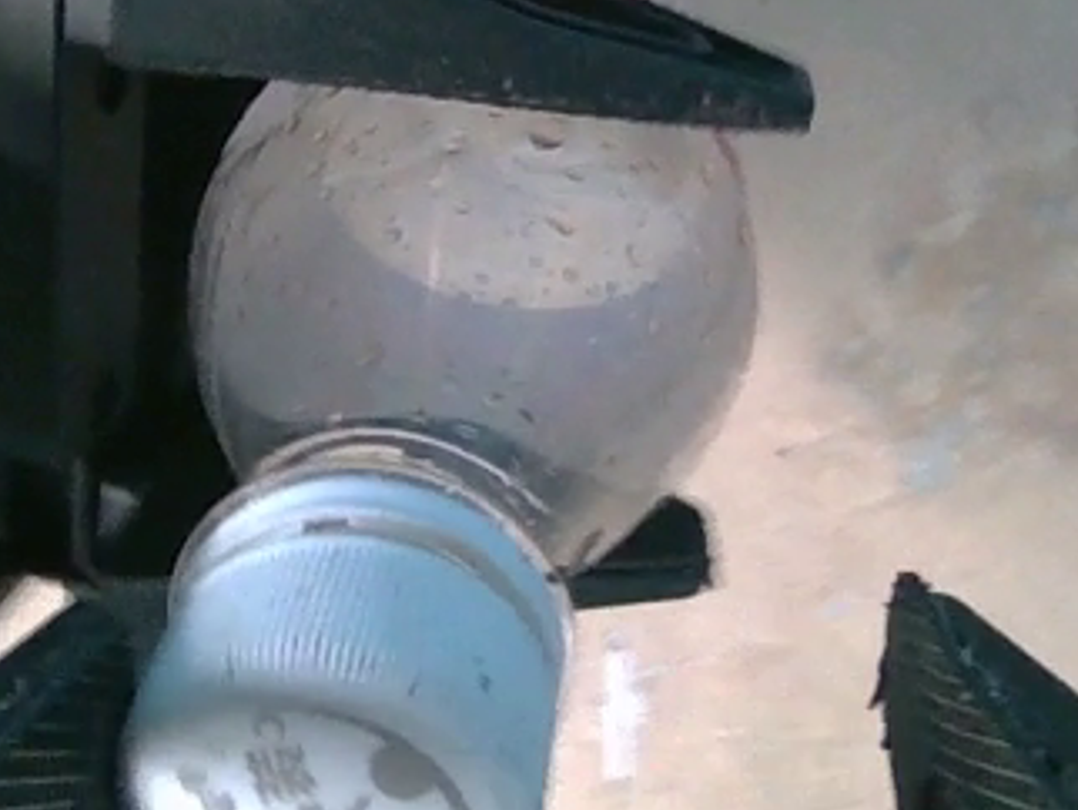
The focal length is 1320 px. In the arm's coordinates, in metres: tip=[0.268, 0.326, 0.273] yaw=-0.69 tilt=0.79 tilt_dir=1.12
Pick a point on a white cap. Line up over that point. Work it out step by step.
White cap: at (353, 724)
Going straight down, the gripper lands at: (509, 666)
Gap right in the picture ≈ -0.009 m
Gap up in the picture ≈ -0.003 m
Picture right, in the arm's axes = (cos(yaw), sin(yaw)) = (cos(-0.69), sin(-0.69)) = (0.771, -0.637)
Picture up, in the arm's axes = (-sin(yaw), cos(yaw)) = (0.637, 0.771)
Move = gap right × picture right + gap up × picture up = -0.009 × (0.771, -0.637) + (-0.003) × (0.637, 0.771) = (-0.009, 0.003) m
Target = tip + move = (0.268, 0.326) + (-0.009, 0.003) = (0.259, 0.329) m
Length of the move = √((-0.009)² + 0.003²) = 0.009 m
Lined up already (within 0.02 m)? 0.009 < 0.02, so yes
